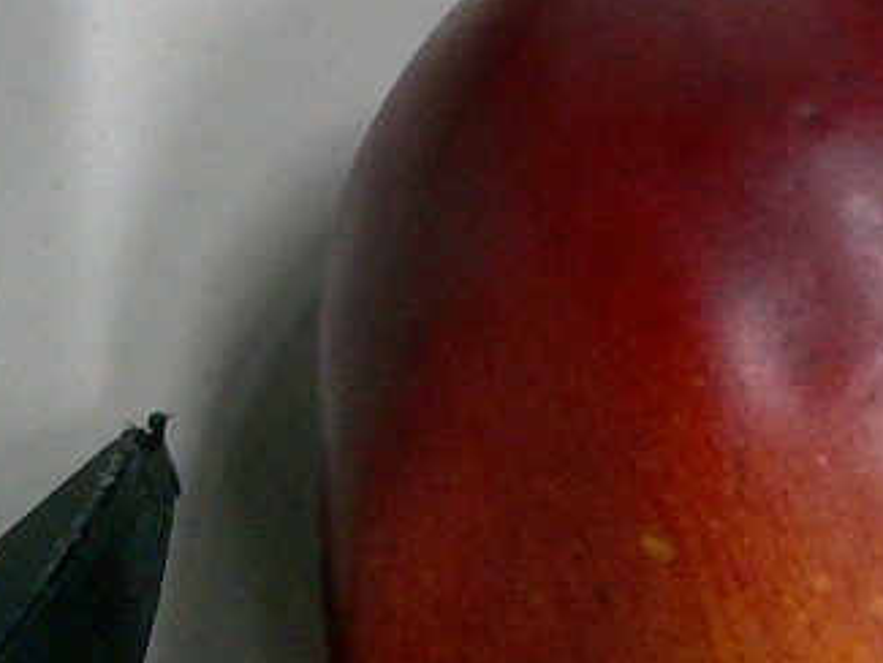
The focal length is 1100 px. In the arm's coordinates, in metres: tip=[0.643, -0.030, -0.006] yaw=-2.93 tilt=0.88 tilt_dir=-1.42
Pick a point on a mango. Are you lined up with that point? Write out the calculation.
Mango: pixel (811, 417)
Going straight down, the gripper lands at: (609, 438)
Offset right in the image ≈ 0.006 m
Offset up in the image ≈ -0.003 m
Image right, in the arm's axes = (cos(yaw), sin(yaw)) = (cos(-2.93), sin(-2.93)) = (-0.978, -0.210)
Image up, in the arm's axes = (-sin(yaw), cos(yaw)) = (0.210, -0.978)
Move = offset right · image right + offset up · image up = 0.006 · (-0.978, -0.210) + (-0.003) · (0.210, -0.978) = (-0.006, 0.002) m
Goal = tip + move = (0.643, -0.030) + (-0.006, 0.002) = (0.637, -0.028) m
Distance to move = √((-0.006)² + 0.002²) = 0.006 m
Lined up (within 0.02 m)? 0.006 < 0.02, so yes
